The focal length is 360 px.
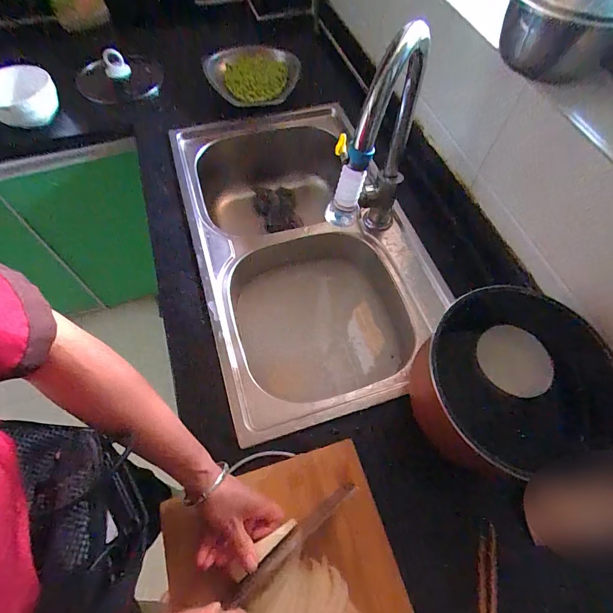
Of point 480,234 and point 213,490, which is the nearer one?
point 213,490

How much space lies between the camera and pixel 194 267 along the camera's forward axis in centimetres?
65.3

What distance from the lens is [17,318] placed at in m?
0.282

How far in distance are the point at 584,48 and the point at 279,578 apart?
727 millimetres

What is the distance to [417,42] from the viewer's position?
0.394 metres

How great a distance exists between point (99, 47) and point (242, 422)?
2.935ft

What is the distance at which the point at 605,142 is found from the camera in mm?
516

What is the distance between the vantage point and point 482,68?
592mm

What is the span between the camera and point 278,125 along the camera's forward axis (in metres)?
0.878

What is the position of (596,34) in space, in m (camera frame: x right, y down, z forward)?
(0.350, -0.328, 0.438)

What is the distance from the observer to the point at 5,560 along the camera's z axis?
0.214 m

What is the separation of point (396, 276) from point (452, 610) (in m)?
0.487

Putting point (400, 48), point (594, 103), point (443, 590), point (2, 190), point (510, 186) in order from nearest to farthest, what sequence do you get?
point (400, 48) → point (443, 590) → point (594, 103) → point (510, 186) → point (2, 190)

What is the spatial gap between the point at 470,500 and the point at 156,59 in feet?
3.719

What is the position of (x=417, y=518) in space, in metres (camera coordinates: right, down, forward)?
(0.150, 0.286, 0.489)

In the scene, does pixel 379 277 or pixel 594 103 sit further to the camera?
pixel 379 277

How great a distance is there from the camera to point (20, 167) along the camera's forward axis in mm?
817

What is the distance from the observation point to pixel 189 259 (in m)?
0.665

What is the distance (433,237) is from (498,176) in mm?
159

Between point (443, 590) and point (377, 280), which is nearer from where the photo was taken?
point (443, 590)

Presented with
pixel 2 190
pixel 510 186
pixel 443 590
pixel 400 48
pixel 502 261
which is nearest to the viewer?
pixel 400 48

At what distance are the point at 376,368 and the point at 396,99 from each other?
1.456ft

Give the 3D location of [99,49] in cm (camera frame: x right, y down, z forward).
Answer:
(-46.9, -58.2, 83.0)
